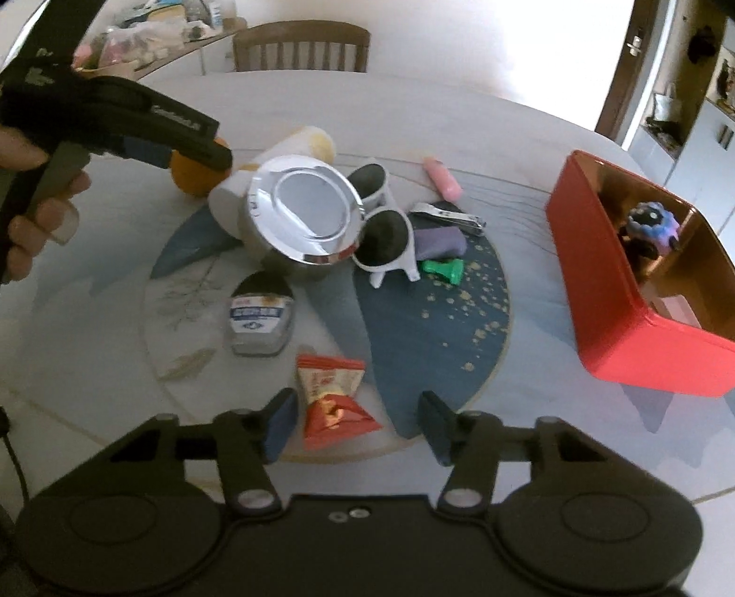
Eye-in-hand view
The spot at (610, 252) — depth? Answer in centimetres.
16.9 cm
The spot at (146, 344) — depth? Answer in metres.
0.176 m
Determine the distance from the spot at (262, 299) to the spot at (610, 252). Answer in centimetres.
20.2 cm
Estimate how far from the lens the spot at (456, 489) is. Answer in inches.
2.3 in
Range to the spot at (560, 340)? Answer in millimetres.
196 mm
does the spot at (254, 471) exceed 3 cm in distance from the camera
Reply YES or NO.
YES
